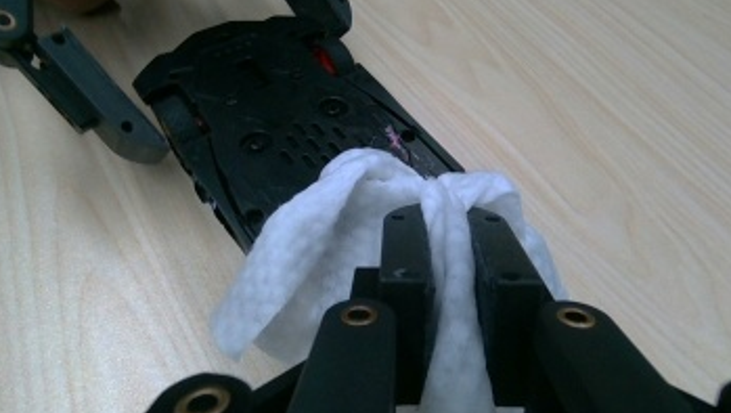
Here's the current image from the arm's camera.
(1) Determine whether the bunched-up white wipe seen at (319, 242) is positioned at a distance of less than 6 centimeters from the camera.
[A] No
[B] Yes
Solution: [A] No
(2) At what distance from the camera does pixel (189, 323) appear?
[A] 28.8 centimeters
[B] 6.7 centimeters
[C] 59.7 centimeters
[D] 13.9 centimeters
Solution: [D] 13.9 centimeters
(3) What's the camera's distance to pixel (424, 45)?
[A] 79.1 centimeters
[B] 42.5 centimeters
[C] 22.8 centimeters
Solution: [C] 22.8 centimeters
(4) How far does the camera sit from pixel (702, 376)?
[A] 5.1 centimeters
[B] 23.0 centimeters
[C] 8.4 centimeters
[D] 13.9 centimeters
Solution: [D] 13.9 centimeters
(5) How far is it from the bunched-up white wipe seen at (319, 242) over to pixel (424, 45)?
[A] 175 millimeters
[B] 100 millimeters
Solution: [A] 175 millimeters
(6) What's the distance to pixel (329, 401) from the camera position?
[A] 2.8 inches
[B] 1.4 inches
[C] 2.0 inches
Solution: [C] 2.0 inches
